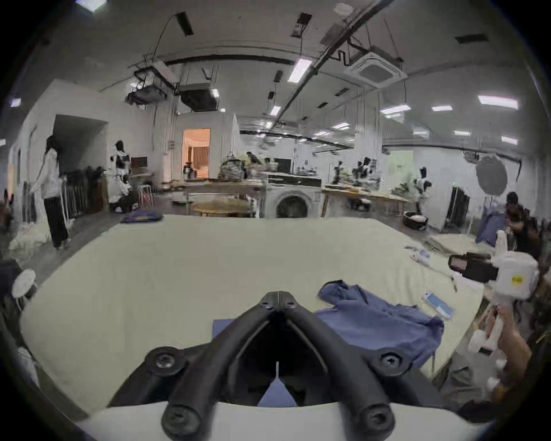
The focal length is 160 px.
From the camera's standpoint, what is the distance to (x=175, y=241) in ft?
2.164

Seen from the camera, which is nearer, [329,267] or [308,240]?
[329,267]

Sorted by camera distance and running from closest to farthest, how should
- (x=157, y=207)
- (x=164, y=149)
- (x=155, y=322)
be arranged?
(x=155, y=322) < (x=157, y=207) < (x=164, y=149)

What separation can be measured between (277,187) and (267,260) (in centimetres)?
108.4

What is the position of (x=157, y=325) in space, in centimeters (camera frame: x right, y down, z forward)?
(-28.4, 25.1, 27.2)

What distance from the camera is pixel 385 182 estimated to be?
2.069 metres

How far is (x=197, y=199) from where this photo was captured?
1995mm

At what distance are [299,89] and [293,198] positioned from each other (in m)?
4.858

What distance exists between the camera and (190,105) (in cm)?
434.5

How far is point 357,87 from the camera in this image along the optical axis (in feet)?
17.375

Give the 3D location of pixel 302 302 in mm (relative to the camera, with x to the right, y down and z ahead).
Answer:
(79, 237, 433)

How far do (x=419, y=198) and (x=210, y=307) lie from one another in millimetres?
4704

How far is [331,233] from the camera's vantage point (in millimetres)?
967

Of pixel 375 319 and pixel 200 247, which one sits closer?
pixel 375 319

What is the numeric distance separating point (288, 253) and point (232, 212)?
1152mm

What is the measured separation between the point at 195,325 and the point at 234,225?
69.1 cm

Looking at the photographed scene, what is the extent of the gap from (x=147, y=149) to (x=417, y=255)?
7102 mm

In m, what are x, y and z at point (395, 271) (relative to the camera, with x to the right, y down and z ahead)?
(0.532, 0.226, 0.582)

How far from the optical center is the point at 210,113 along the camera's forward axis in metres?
5.163

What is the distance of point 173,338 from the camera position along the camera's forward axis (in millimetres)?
257

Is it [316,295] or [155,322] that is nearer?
[155,322]

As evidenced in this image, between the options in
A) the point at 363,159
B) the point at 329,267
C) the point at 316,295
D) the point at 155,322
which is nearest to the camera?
the point at 155,322

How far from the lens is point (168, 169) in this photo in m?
5.080
